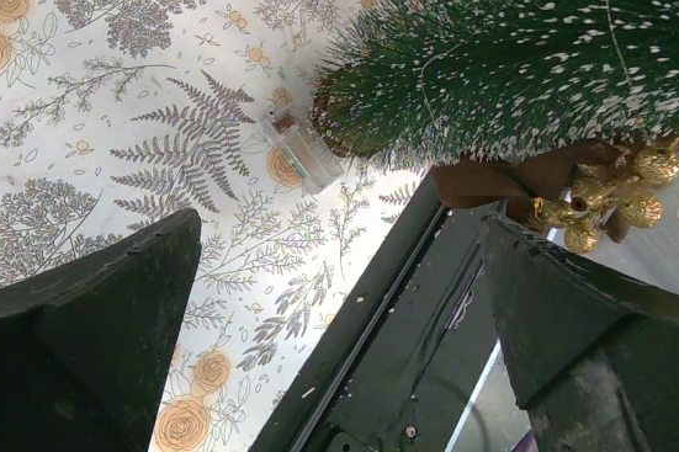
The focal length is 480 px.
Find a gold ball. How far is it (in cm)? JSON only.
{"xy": [643, 211], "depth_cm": 17.9}
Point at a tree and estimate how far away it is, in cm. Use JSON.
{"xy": [583, 24], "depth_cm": 14.1}
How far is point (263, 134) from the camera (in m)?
0.409
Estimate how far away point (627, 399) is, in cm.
7.2
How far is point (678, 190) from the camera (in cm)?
64.6
